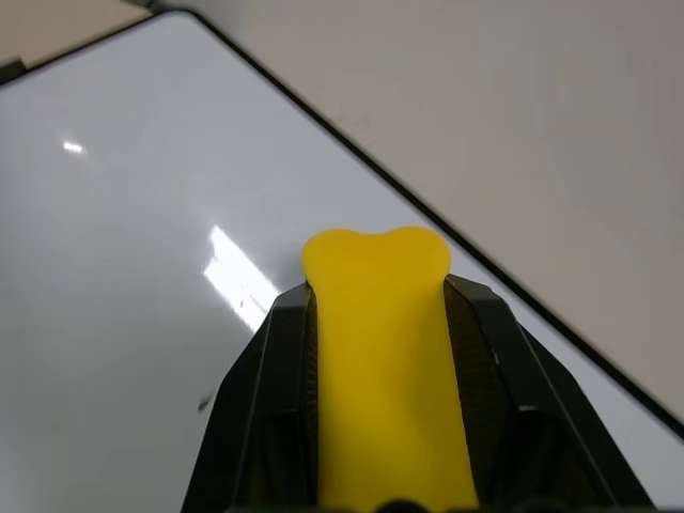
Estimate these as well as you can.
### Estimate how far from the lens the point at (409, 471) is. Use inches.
Approximately 3.0 inches.

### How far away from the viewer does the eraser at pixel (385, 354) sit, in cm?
Roughly 8.8 centimeters.

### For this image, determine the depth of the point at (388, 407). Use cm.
Somewhere near 8.2 centimeters.

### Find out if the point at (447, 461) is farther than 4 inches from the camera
no

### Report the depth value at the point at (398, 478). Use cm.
Roughly 7.6 centimeters from the viewpoint.

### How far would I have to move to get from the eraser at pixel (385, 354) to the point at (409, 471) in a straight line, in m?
The distance is about 0.022 meters.

